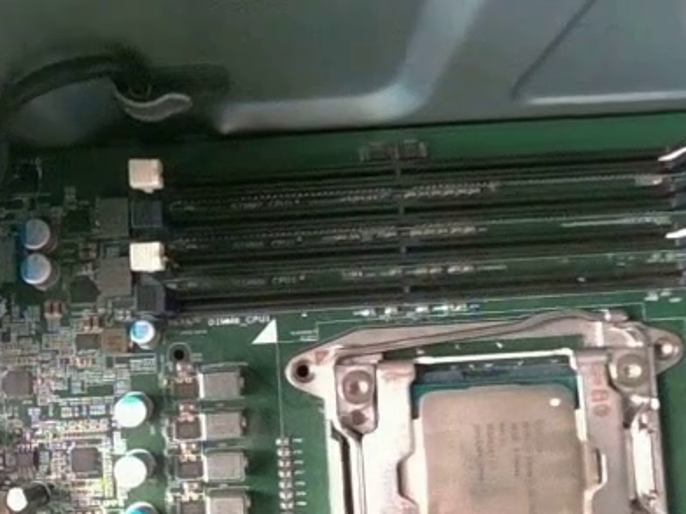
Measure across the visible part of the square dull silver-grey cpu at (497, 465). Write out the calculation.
Real span: about 8.3 cm
Endpoints: (329, 476), (660, 456)
Span in the image = sqrt((660 - 329)^2 + (476 - 456)^2) = 332 px
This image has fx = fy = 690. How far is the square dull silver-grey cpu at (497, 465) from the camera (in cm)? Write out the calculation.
Distance from the camera = focal length * real span / span in the image = 690 * 8.3 / 332 = 17.3 cm
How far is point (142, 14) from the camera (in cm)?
13.1
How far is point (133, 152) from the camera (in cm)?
18.5
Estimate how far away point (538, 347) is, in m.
0.177
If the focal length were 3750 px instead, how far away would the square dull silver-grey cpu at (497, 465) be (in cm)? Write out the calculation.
Distance from the camera = focal length * real span / span in the image = 3750 * 8.3 / 332 = 93.8 cm
